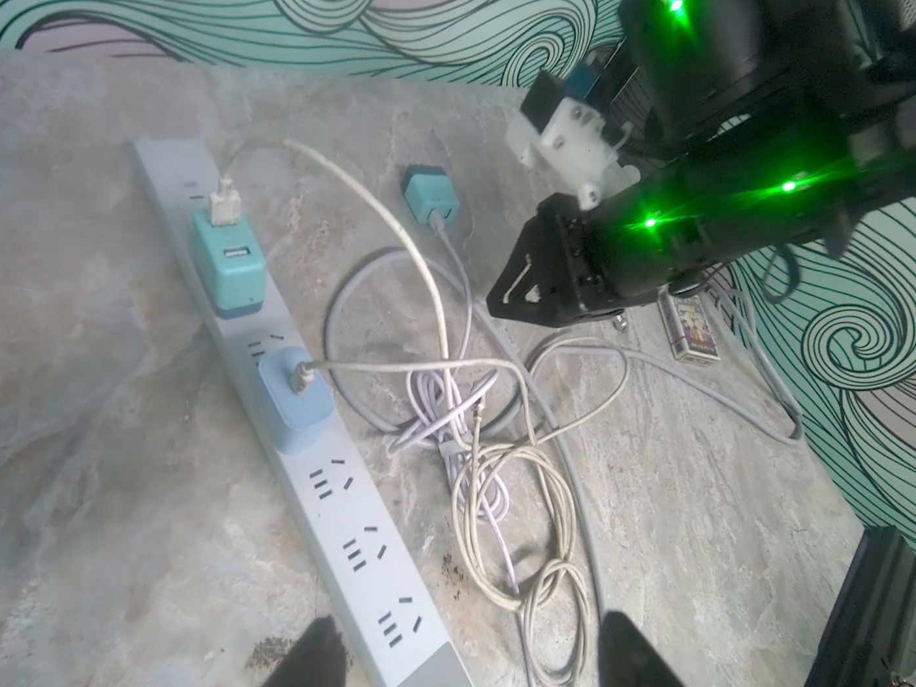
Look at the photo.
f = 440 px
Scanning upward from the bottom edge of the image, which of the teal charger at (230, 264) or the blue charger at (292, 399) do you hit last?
the teal charger

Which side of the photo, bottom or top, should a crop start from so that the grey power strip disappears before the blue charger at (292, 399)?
bottom

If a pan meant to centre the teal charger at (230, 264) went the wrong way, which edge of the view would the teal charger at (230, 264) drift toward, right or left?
left

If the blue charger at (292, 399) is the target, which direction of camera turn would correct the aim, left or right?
left

